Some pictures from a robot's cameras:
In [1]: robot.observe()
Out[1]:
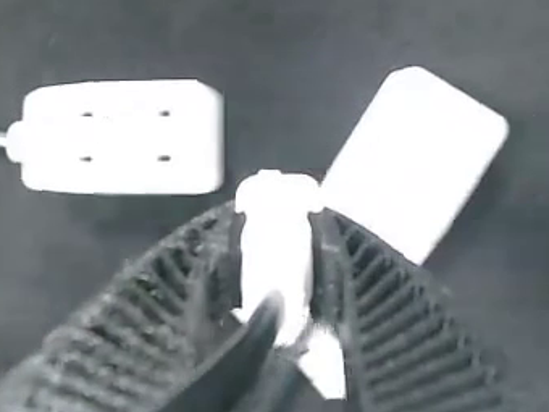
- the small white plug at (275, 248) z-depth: 12 centimetres
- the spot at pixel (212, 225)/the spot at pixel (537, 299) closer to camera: The spot at pixel (212, 225)
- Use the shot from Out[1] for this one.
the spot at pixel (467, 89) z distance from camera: 19 centimetres
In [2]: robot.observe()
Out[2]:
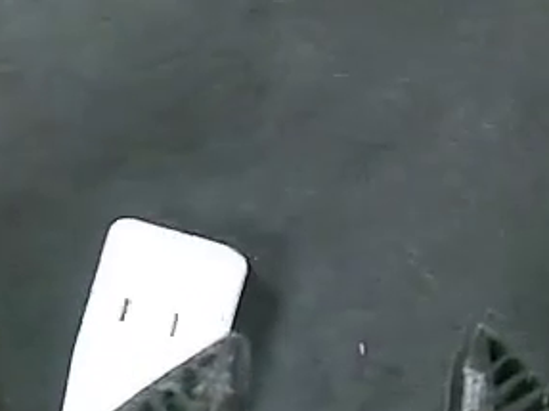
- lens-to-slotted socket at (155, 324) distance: 19 centimetres
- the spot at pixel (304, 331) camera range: 20 centimetres
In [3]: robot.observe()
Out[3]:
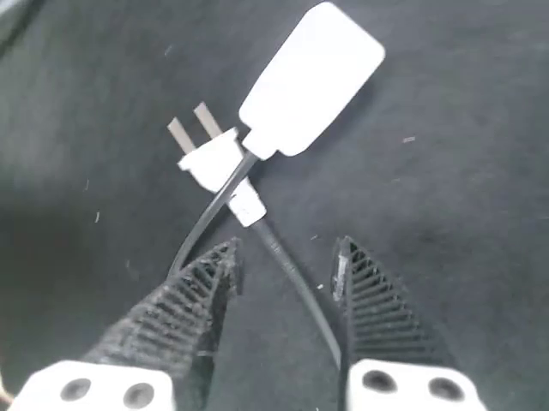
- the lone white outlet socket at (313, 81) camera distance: 14 centimetres
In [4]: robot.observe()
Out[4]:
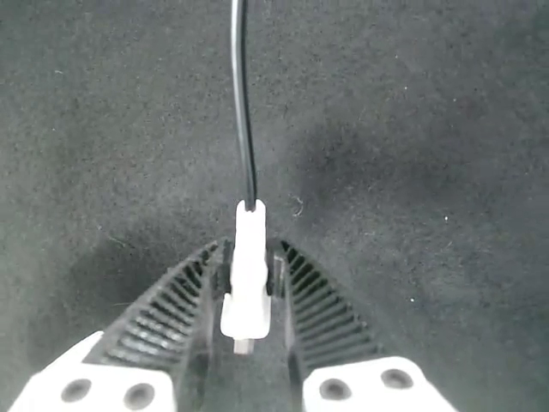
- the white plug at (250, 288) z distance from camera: 12 centimetres
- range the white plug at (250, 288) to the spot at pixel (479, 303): 10 centimetres
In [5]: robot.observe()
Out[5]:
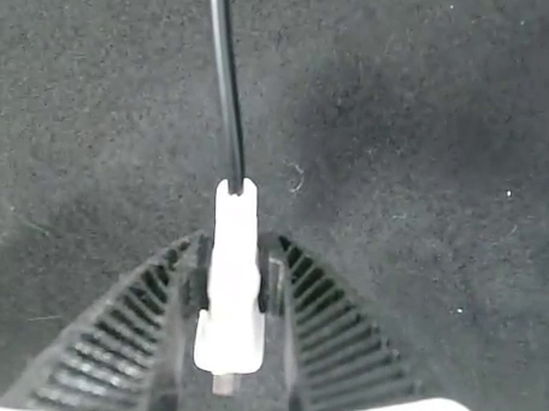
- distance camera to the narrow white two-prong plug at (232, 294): 12 centimetres
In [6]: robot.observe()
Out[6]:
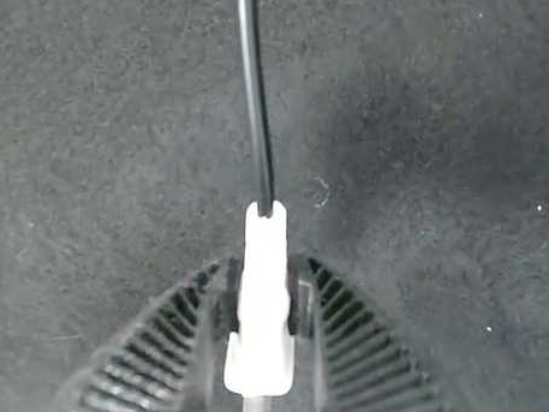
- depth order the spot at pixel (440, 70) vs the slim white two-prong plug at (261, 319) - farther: The spot at pixel (440, 70)
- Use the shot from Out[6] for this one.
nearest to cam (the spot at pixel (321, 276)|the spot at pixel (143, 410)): The spot at pixel (143, 410)
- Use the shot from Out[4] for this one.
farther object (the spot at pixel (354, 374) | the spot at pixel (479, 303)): The spot at pixel (479, 303)
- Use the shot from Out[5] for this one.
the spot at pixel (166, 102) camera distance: 17 centimetres
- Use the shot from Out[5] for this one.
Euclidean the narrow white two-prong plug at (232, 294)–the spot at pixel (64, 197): 9 centimetres
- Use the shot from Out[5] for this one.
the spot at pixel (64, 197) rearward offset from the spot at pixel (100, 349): 10 centimetres
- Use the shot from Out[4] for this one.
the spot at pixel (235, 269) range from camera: 12 centimetres
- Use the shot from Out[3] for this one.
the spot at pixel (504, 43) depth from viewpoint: 15 centimetres
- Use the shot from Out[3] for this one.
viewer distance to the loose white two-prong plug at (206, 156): 16 centimetres
